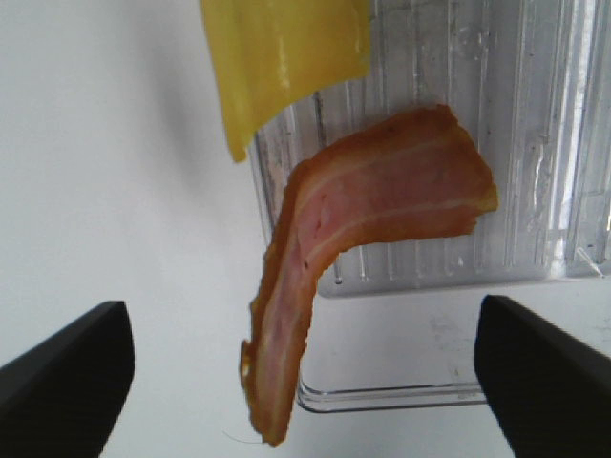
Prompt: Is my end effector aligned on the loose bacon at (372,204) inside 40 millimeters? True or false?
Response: true

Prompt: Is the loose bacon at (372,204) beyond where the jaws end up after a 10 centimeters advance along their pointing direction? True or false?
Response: false

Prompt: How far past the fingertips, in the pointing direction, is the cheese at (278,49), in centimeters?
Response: 2.3

